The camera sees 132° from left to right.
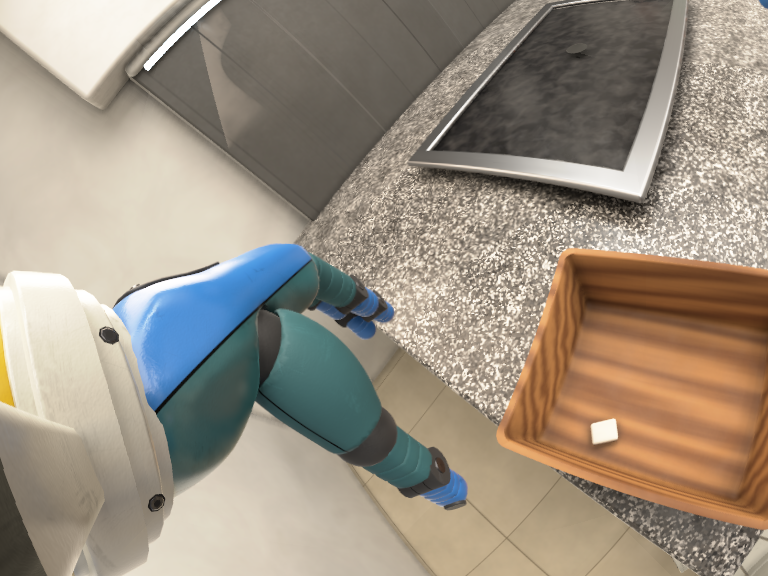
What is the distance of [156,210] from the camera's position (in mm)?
1025

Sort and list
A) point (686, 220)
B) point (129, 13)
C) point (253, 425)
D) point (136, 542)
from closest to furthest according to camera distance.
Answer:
point (136, 542), point (686, 220), point (129, 13), point (253, 425)

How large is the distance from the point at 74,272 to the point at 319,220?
1.03m

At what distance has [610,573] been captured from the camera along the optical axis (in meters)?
0.67

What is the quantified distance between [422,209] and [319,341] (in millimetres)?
805

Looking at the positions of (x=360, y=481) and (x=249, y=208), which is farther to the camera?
(x=360, y=481)

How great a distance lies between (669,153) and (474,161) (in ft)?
1.46

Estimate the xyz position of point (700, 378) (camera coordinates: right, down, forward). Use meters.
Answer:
(0.405, 0.116, 0.279)

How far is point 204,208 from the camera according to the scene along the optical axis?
1126 mm

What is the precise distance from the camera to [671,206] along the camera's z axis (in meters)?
0.41

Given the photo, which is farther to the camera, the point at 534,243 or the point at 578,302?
the point at 534,243

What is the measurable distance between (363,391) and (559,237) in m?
0.57

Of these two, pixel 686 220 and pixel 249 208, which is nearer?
pixel 686 220

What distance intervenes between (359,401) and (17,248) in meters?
1.55

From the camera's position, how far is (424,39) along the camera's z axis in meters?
1.21

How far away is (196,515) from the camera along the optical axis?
2.380ft

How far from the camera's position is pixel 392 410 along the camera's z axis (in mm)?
1707

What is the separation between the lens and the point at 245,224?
1.24 meters

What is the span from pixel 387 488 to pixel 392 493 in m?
0.04

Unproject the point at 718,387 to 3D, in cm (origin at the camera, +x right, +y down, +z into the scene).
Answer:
(42.1, 12.5, 25.5)

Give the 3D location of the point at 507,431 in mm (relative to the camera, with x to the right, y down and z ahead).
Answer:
(140, 163, 337)

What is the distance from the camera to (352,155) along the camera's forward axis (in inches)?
49.57

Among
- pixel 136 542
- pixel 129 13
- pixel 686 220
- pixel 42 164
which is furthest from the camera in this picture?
pixel 42 164
